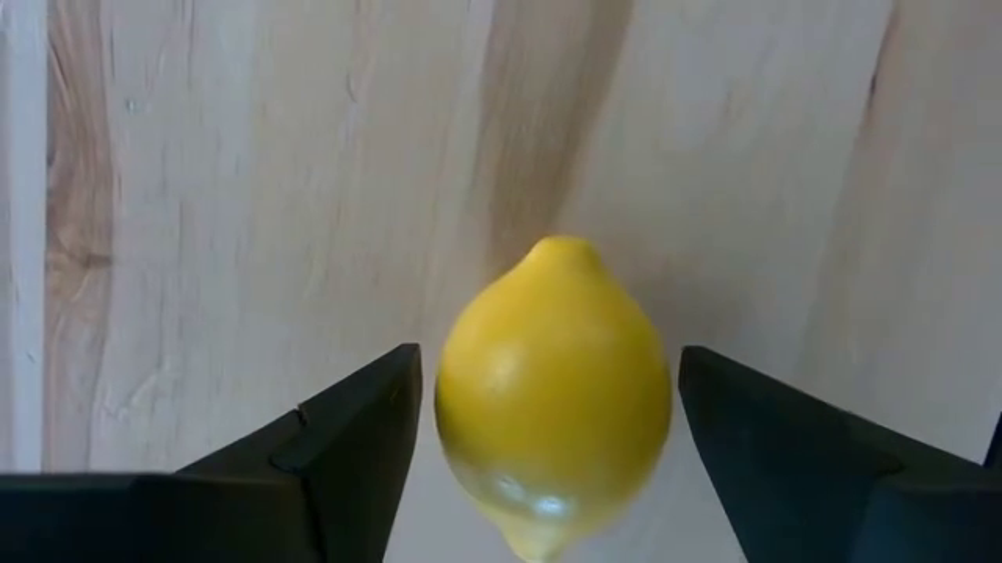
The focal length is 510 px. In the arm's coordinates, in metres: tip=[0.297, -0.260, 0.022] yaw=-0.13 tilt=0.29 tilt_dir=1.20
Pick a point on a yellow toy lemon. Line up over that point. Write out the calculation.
Yellow toy lemon: pixel (555, 380)
Spot straight below the gripper: (551, 374)
Offset right in the image ≈ -0.004 m
Offset up in the image ≈ 0.007 m
Image right, in the arm's axes = (cos(yaw), sin(yaw)) = (cos(-0.13), sin(-0.13)) = (0.992, -0.130)
Image up, in the arm's axes = (-sin(yaw), cos(yaw)) = (0.130, 0.992)
Move = offset right × image right + offset up × image up = -0.004 × (0.992, -0.130) + 0.007 × (0.130, 0.992) = (-0.003, 0.007) m
Target = tip + move = (0.297, -0.260) + (-0.003, 0.007) = (0.294, -0.253) m
Distance to move = √((-0.003)² + 0.007²) = 0.008 m
Lined up before moving (within 0.02 m)? 0.008 < 0.02, so yes
